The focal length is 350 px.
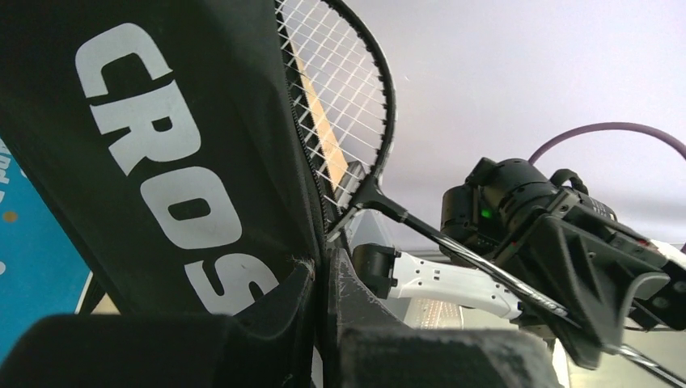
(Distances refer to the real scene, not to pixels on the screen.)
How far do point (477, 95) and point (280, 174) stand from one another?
57.5 cm

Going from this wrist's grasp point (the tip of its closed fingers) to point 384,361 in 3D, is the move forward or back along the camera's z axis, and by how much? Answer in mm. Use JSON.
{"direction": "back", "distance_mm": 117}

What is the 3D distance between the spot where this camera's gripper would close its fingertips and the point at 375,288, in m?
0.404

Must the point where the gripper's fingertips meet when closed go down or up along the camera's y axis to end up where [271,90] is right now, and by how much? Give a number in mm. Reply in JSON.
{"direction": "up", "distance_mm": 73}

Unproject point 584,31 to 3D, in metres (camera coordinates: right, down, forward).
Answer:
(0.361, -0.253, 0.525)

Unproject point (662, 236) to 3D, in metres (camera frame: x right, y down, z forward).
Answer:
(0.630, 0.078, 0.690)

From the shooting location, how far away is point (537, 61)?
56.9cm

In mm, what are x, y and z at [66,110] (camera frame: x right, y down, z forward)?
(-143, -44, 175)

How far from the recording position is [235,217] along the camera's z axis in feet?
0.554

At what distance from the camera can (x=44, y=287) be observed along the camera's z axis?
276 millimetres

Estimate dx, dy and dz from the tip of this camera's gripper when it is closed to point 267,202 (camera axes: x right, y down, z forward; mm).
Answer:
(-30, -23, 14)

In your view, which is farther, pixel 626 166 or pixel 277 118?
pixel 626 166

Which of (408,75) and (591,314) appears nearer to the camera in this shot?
(591,314)

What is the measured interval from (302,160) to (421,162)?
634mm

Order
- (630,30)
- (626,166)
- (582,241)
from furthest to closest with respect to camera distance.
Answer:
(626,166)
(630,30)
(582,241)

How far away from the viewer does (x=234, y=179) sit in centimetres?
16.7

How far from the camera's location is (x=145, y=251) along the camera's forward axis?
18.1 centimetres

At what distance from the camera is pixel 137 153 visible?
0.572 feet

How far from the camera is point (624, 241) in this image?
23.0cm

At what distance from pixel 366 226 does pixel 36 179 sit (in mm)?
671

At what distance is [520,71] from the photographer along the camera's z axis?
58.6cm

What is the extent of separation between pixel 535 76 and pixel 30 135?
0.653 m

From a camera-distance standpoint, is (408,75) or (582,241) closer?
(582,241)

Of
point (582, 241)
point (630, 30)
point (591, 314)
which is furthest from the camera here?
point (630, 30)

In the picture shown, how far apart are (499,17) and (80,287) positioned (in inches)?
25.51

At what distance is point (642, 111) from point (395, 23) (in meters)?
0.434

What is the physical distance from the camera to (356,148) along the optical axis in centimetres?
78.9
